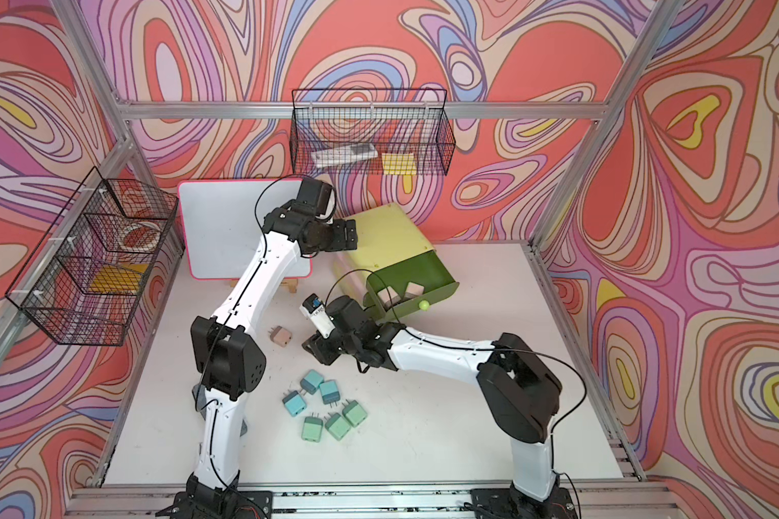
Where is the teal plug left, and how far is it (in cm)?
(293, 400), 87.4 cm
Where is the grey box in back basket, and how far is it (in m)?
(355, 151), 0.901 m
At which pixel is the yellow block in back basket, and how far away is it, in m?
(393, 161), 0.923 m
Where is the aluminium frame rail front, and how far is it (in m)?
(138, 509), 0.762 m
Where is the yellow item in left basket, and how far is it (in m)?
(107, 278), 0.728 m
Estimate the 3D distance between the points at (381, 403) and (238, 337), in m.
0.488
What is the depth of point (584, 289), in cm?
102.6
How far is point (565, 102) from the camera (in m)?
0.912
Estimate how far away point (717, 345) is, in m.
0.661
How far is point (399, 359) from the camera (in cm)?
63.7
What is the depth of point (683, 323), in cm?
72.5
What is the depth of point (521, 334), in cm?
101.7
